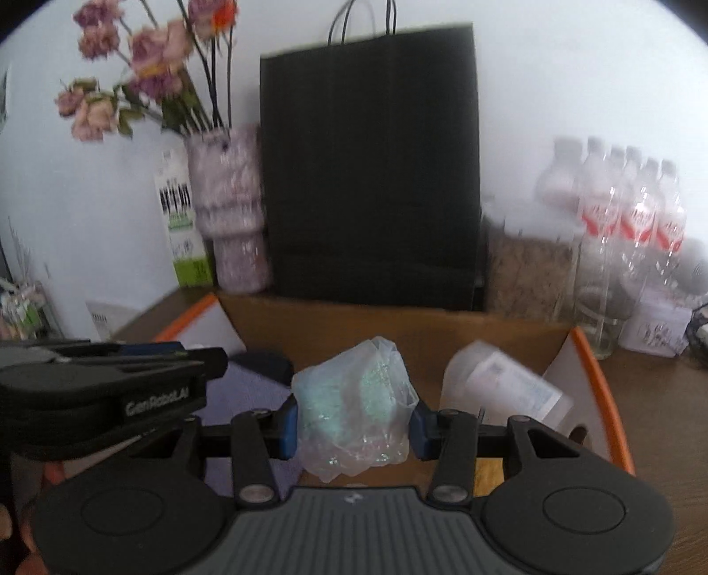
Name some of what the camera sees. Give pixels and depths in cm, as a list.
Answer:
- box (354, 319): 27.4 cm
- label (509, 385): 18.2 cm

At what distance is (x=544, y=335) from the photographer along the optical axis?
228mm

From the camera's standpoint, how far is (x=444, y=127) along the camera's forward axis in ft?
0.884

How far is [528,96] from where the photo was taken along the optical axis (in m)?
0.301

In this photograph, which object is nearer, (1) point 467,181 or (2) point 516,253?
(1) point 467,181

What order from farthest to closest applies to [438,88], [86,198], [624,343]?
[86,198] → [624,343] → [438,88]

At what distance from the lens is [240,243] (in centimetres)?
43.4

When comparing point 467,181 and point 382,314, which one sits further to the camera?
point 467,181

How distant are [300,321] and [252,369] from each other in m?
0.060

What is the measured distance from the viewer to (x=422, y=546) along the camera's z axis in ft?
0.140

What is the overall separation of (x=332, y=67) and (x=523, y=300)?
33.8cm

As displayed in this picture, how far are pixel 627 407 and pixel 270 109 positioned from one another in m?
0.493

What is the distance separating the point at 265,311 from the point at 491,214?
245mm

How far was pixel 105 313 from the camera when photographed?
0.895 meters

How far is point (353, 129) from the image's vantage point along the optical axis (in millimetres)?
308

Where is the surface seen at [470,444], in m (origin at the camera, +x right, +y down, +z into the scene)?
(0.029, 0.032, 0.076)

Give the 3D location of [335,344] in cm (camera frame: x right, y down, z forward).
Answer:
(-1.8, 2.3, 29.5)

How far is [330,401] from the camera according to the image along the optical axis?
12.2cm
